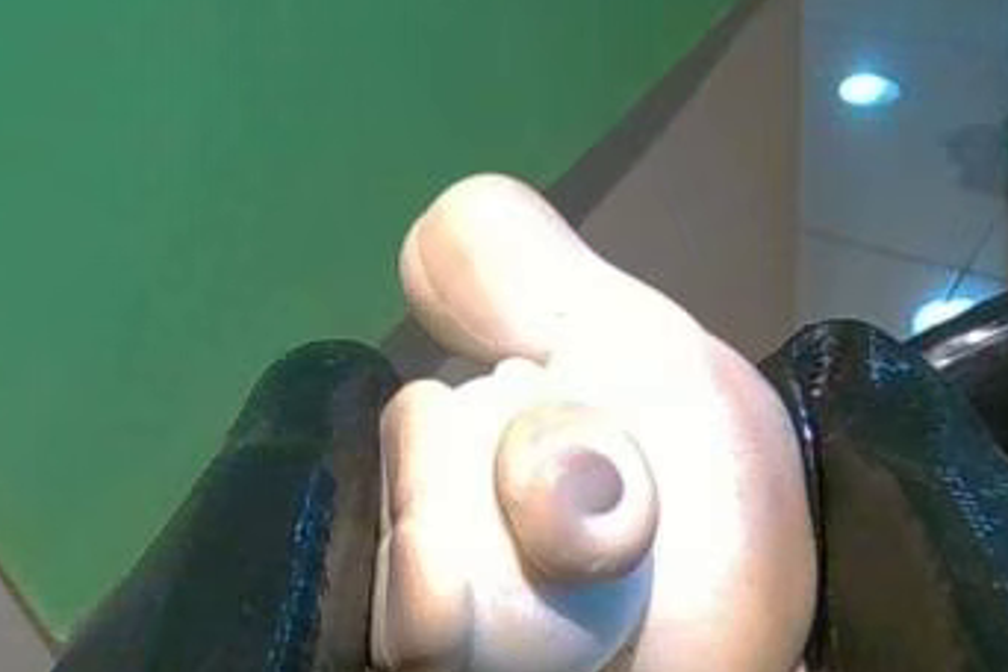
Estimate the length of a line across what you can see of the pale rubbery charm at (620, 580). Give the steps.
True span ≈ 3.0 cm
Edges: (378, 566), (811, 591)
Span in the image = sqrt((811 - 378)^2 + (591 - 566)^2) = 434 px
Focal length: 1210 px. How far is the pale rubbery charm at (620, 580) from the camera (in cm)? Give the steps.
Distance from the camera = focal length * true span / span in the image = 1210 * 3.0 / 434 = 8.4 cm
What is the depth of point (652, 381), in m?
0.090
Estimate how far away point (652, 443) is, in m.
0.087
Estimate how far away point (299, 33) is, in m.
0.408
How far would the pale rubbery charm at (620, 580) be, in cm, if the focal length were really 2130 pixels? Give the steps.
Distance from the camera = focal length * true span / span in the image = 2130 * 3.0 / 434 = 14.7 cm
